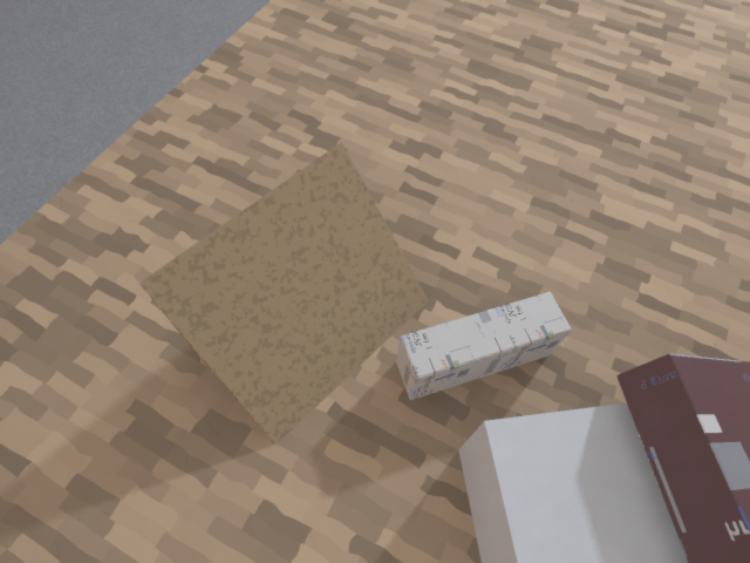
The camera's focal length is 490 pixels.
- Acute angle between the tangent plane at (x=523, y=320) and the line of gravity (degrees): 90°
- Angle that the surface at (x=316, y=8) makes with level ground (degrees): 0°
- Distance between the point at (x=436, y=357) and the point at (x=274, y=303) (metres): 0.085 m
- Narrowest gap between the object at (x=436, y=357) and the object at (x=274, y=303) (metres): 0.013 m
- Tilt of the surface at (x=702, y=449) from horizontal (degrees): 64°
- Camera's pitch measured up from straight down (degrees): 30°
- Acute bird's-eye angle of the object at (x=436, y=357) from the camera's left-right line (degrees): 18°
